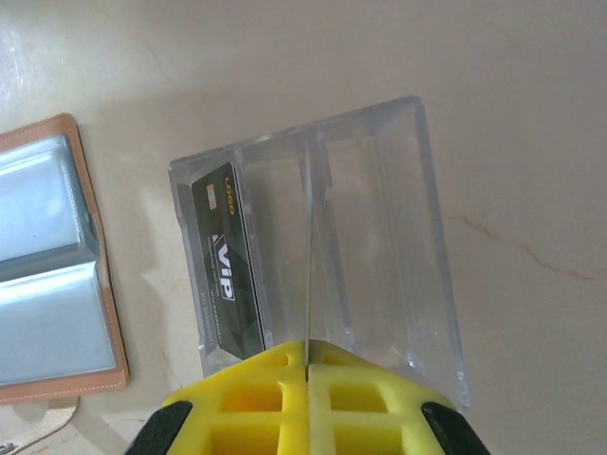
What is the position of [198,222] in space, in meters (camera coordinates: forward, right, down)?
(0.189, -0.052, -0.003)

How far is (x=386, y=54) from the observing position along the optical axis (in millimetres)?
174

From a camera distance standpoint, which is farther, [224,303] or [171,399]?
[224,303]

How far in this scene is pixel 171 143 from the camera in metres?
0.200

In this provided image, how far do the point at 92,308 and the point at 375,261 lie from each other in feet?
0.514

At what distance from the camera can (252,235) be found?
0.146 metres

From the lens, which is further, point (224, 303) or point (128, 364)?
point (128, 364)

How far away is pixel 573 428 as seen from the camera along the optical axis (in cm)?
16.5

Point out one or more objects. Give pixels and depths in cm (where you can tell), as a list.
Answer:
- dark VIP card (227,276): 16.6 cm
- clear tray (379,246)

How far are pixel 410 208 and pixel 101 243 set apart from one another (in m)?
0.170

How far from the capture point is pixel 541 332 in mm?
166

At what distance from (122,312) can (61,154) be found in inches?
3.77

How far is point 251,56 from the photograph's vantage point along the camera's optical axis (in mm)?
188

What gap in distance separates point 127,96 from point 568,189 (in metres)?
0.224

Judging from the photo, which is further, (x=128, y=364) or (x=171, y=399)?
(x=128, y=364)

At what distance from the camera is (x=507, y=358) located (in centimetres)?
17.0

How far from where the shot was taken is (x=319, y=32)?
180 mm

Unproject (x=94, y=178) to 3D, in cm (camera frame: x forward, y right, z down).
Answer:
(21.2, -11.9, -2.8)
